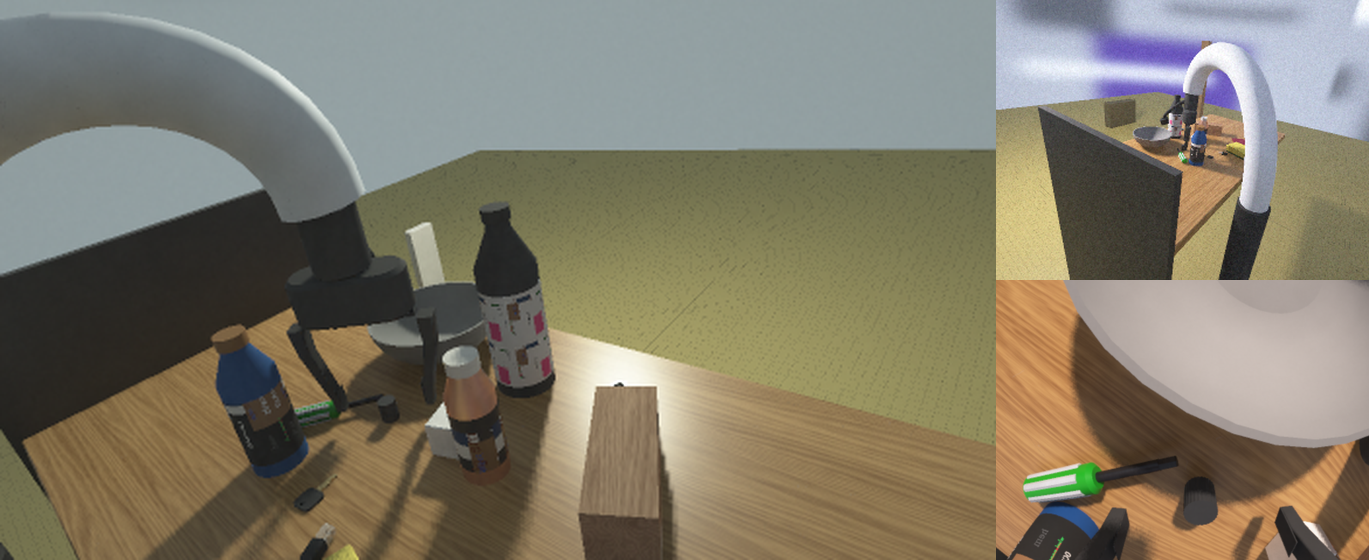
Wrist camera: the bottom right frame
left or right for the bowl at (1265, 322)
Right
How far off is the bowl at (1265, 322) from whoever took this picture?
9.2 centimeters
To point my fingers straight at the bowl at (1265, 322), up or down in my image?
Up
